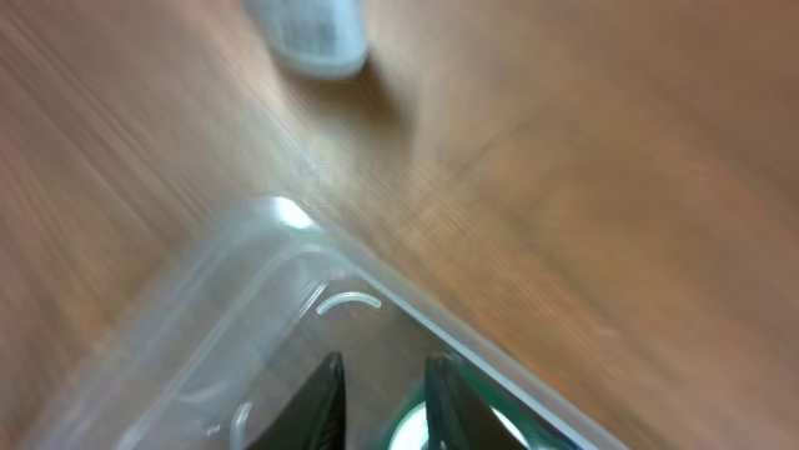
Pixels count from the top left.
Turn this picture through a full turn: is the container at (279, 295) then on the right or left of it?
=> left
Assuming x increases rightward, does the container at (279, 295) have a smaller x-coordinate than the image's centre pixel?
=> yes
